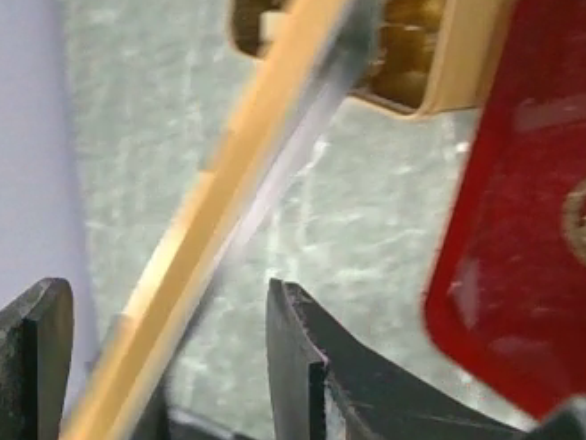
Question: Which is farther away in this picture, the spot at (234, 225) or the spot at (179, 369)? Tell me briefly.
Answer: It's the spot at (179, 369).

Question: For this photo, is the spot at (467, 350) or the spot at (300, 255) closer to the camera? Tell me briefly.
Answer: That would be the spot at (467, 350).

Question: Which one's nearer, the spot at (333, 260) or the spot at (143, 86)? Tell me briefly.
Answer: Closer: the spot at (333, 260)

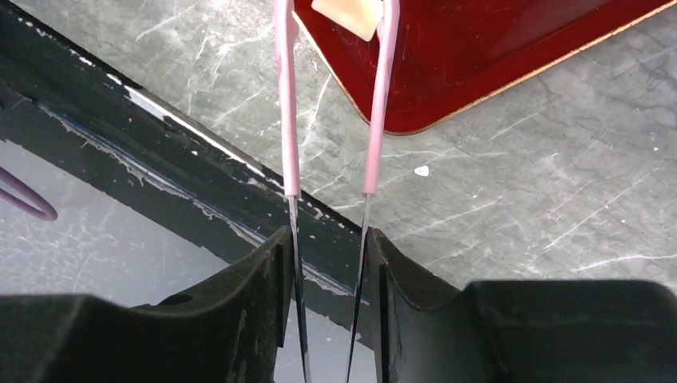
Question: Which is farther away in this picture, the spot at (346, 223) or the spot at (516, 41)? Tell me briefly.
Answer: It's the spot at (346, 223).

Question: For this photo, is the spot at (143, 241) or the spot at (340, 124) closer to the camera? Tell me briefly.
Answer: That would be the spot at (340, 124).

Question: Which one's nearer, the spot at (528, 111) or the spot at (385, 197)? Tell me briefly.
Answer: Closer: the spot at (528, 111)

